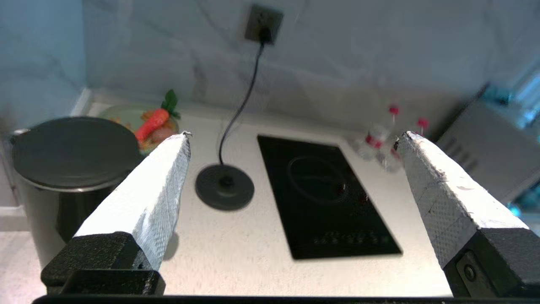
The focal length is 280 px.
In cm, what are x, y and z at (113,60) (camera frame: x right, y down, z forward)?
(-40.1, -24.5, 69.1)

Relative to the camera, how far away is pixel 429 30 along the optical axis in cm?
83.3

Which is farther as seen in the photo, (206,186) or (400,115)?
(400,115)

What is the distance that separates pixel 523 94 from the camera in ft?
3.713

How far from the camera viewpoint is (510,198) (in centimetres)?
86.6

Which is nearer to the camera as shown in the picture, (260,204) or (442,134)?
(260,204)

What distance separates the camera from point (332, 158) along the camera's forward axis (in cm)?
90.5

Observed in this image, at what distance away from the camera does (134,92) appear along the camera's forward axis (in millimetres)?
762

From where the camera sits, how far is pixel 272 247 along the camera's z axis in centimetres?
57.4

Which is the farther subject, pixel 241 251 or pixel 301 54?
pixel 301 54

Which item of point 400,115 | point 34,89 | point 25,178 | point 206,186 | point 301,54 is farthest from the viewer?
point 400,115

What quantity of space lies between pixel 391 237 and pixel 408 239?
0.059 meters

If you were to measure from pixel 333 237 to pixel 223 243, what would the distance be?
0.853ft

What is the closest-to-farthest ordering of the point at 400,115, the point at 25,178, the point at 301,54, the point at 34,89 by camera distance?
the point at 25,178, the point at 34,89, the point at 301,54, the point at 400,115

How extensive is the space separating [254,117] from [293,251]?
464mm

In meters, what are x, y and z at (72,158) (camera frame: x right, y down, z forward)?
(-0.223, 0.003, 0.305)

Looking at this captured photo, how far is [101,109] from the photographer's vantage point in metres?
0.704

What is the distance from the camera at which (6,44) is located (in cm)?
35.5

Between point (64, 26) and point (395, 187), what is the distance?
0.967m

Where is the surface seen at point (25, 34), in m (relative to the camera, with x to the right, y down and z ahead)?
(-0.358, -0.177, 0.395)

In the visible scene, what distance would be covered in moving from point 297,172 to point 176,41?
0.475 meters

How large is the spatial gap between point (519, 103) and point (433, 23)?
69.3 cm

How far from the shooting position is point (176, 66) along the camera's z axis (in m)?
0.741
